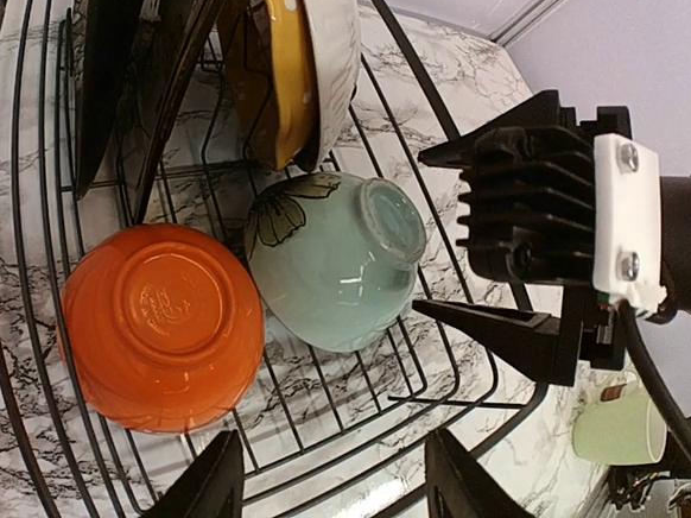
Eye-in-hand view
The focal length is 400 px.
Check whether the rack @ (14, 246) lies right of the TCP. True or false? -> False.
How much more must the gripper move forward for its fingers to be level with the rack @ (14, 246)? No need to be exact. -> Around 4 in to go.
